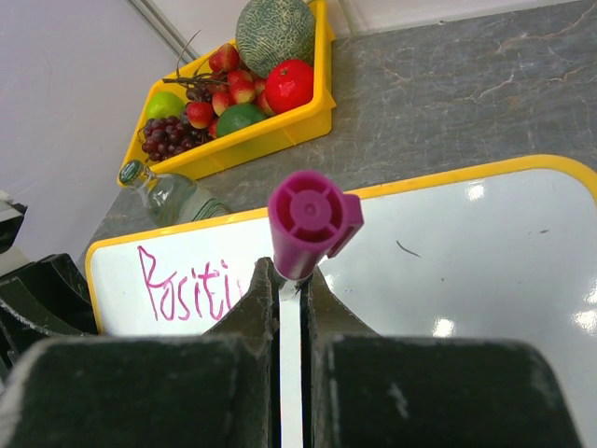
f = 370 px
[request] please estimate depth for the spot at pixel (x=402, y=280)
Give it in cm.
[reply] Roughly 17.8 cm from the viewpoint.
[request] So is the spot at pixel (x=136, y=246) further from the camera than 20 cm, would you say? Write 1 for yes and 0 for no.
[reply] 1
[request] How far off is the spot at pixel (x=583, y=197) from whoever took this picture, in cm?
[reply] Somewhere near 14.0 cm.
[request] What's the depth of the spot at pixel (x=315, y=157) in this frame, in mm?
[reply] It's about 475 mm away.
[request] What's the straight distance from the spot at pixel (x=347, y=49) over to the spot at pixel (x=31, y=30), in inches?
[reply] It's about 20.8 in.
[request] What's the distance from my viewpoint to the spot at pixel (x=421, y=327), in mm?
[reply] The spot at pixel (x=421, y=327) sits about 175 mm away.
